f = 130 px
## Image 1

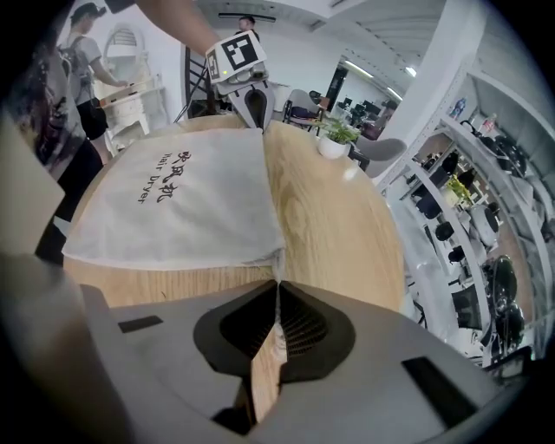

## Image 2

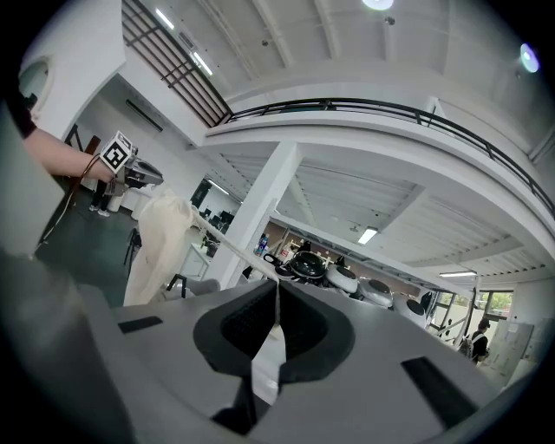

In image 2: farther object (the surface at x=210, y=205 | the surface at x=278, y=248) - the surface at x=210, y=205
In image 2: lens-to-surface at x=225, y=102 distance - 98.4 inches
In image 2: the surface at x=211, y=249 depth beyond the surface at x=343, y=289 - 60.3 inches
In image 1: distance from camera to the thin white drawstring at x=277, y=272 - 4.5 inches
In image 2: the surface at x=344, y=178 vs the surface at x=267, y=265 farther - the surface at x=344, y=178
